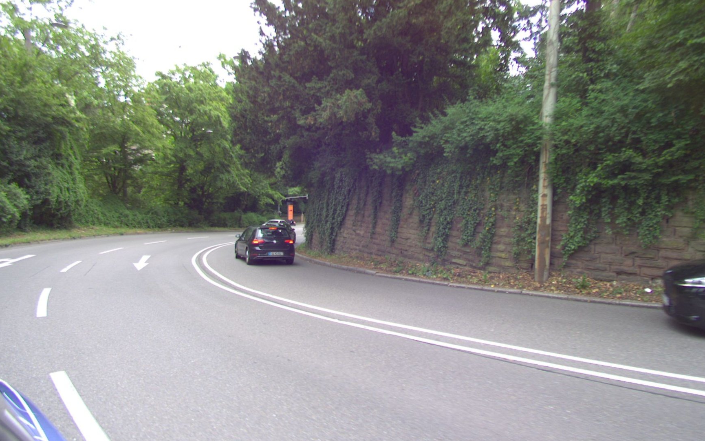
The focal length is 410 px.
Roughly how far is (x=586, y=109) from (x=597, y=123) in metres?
1.76

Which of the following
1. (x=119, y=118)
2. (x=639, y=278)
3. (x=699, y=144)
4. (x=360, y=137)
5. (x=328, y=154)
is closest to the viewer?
(x=699, y=144)

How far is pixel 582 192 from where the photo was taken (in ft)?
28.2

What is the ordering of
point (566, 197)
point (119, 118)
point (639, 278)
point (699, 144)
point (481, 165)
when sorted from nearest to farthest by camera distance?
1. point (699, 144)
2. point (639, 278)
3. point (566, 197)
4. point (481, 165)
5. point (119, 118)

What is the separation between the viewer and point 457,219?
11.0 m

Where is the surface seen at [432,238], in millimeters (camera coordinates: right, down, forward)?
(2292, 495, 11731)

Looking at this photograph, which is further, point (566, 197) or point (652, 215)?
point (566, 197)

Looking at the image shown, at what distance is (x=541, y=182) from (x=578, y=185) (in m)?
0.72

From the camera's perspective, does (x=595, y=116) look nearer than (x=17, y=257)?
Yes

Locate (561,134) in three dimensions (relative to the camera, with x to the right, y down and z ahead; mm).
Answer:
(4400, -1762, 8525)

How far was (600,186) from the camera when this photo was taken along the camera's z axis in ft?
27.6

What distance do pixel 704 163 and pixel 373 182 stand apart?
29.0 feet

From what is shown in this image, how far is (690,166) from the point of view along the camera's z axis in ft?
24.7

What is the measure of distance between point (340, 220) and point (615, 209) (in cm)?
963

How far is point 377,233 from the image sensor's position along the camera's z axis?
13802mm

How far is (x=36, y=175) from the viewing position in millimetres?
21205

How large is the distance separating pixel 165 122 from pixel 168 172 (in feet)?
15.5

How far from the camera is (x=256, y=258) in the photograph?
13810 millimetres

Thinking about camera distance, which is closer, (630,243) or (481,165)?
(630,243)

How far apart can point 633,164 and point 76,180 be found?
2728 centimetres

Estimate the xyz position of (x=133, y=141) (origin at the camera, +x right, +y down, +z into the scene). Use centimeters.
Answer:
(-1555, -546, 2867)

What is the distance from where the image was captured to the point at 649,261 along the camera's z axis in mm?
8051

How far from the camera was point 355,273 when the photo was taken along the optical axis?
12.9m
